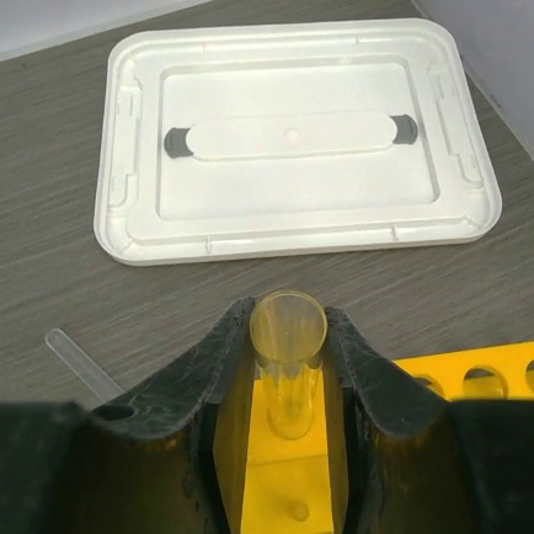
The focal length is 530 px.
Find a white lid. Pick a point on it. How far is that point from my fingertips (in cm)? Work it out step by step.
Where the fingertips would meet: pixel (287, 318), depth: about 14.9 cm
White lid: pixel (311, 117), depth: about 43.7 cm
Ahead = object depth - fingertip depth = 43.7 - 14.9 = 28.8 cm
Right of the fingertips: about 1.4 cm
Down from the fingertips: about -13.2 cm
Total distance = sqrt(ahead^2 + right^2 + down^2) = sqrt(28.8^2 + 1.4^2 + (-13.2)^2) = 31.7 cm
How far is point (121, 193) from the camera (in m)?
0.394
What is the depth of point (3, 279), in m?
0.374
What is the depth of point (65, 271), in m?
0.377
